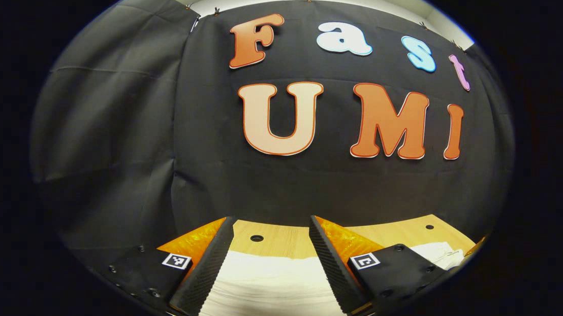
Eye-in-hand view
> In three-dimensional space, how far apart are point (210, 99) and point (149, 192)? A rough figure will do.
544 mm
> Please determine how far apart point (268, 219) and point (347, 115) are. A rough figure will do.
631 mm
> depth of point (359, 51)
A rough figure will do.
493 mm
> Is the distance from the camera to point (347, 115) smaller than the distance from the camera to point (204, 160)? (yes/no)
yes
